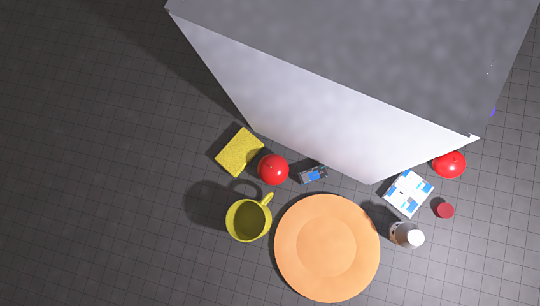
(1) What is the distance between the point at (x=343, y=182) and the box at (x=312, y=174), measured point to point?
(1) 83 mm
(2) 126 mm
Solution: 1
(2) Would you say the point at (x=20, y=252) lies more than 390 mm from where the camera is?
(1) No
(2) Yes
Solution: 2
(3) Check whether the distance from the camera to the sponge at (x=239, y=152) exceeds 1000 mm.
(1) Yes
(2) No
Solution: 2
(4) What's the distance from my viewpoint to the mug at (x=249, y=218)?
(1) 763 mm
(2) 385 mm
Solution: 1
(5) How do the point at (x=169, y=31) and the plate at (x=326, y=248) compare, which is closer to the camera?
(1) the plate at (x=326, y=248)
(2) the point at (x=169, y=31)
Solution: 1
